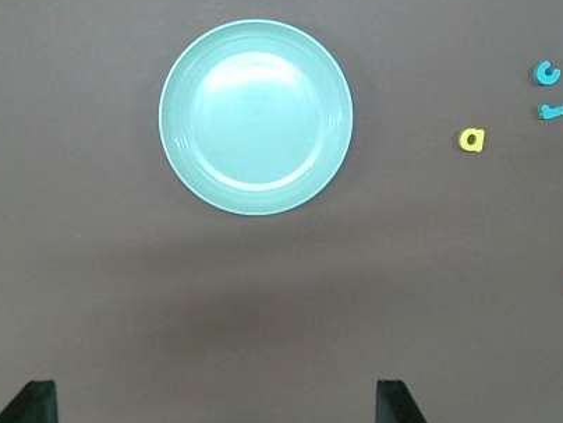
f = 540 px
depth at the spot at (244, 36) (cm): 54.1
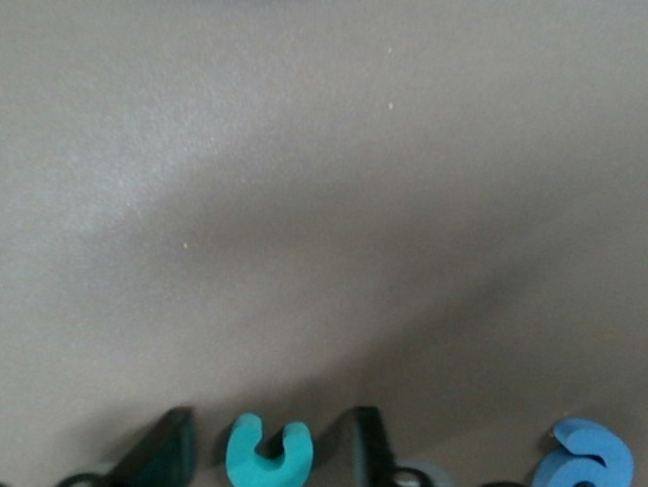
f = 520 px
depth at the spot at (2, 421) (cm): 14.6
